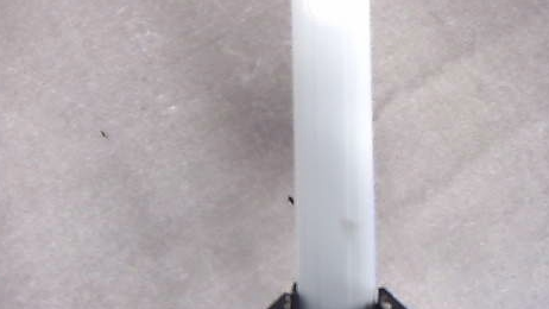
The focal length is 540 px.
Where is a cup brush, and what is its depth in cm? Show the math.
Location: (332, 149)
Opposite edges: (295, 192), (373, 191)
Apparent span = sqrt((373 - 295)^2 + (192 - 191)^2) = 78 px
Physical span: about 1.7 cm
Depth = focal length * physical span / apparent span = 540 * 1.7 / 78 = 11.8 cm
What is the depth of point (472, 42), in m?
0.345
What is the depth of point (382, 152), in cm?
33.0
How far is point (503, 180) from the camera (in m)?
0.326
